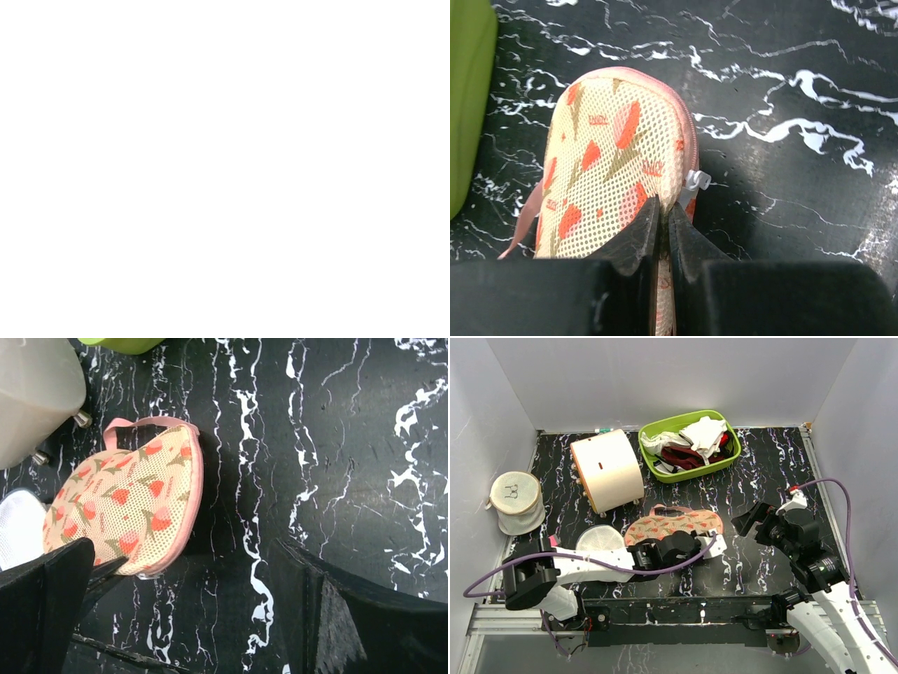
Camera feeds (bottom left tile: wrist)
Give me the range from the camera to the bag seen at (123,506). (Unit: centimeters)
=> 29.4
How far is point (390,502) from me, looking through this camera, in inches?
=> 10.8
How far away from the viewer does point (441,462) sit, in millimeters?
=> 262
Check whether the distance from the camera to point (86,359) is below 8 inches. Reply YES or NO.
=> NO.
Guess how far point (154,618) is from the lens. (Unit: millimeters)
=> 379
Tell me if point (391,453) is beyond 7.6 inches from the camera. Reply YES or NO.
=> YES.
